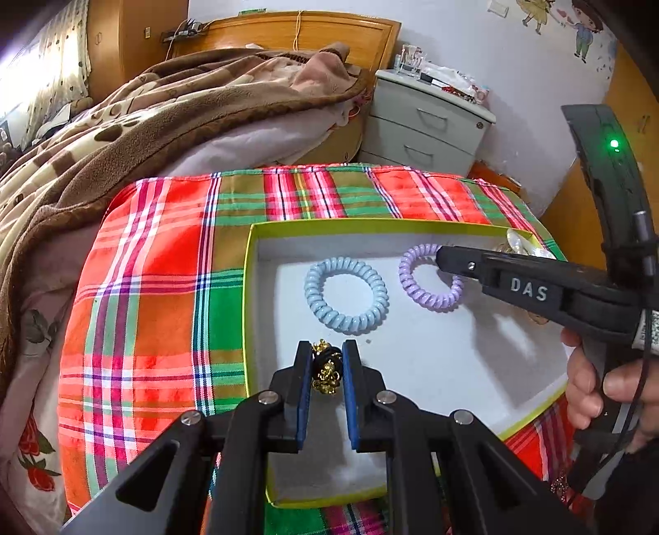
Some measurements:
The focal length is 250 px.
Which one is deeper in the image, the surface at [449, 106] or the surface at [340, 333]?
the surface at [449, 106]

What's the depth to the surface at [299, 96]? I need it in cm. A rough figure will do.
43 cm

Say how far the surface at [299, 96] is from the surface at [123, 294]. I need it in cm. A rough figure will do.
51 cm

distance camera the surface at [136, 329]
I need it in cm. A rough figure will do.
12 cm

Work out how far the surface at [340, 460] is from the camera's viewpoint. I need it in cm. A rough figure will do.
10 cm

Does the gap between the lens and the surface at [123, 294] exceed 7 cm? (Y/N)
Y

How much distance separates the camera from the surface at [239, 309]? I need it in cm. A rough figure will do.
15 cm

